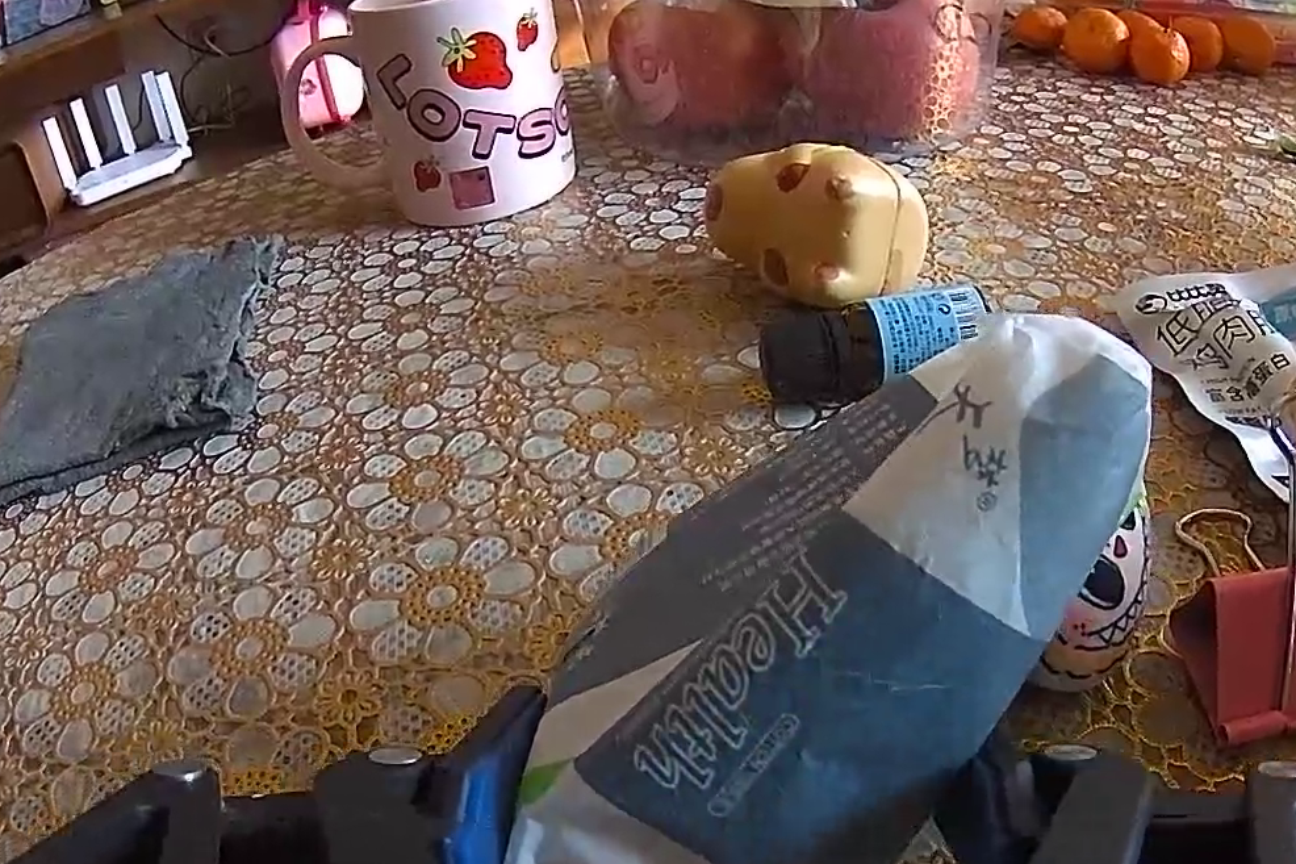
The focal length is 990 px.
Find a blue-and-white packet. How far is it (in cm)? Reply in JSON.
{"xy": [822, 633], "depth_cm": 10.3}
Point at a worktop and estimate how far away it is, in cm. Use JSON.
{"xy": [348, 542], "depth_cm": 23.5}
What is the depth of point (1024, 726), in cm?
17.7
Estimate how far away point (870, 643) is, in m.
0.102
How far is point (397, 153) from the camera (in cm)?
35.8
